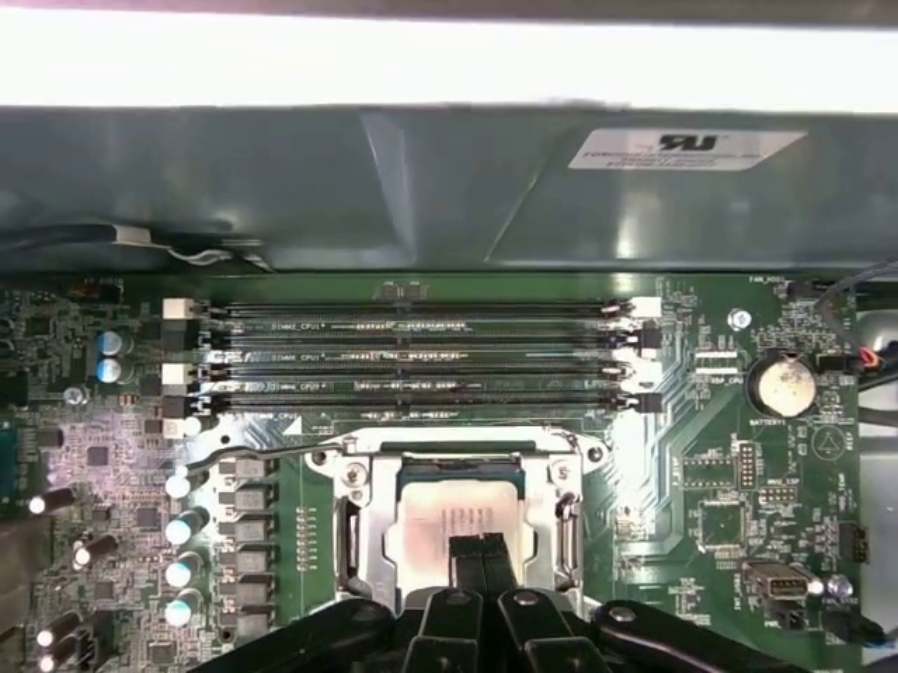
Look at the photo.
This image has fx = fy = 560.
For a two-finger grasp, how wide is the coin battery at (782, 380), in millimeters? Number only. 23
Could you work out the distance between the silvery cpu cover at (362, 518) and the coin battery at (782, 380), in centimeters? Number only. 15.0
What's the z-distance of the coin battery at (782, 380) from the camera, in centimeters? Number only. 19.0
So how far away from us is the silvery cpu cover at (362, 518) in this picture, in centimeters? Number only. 18.3
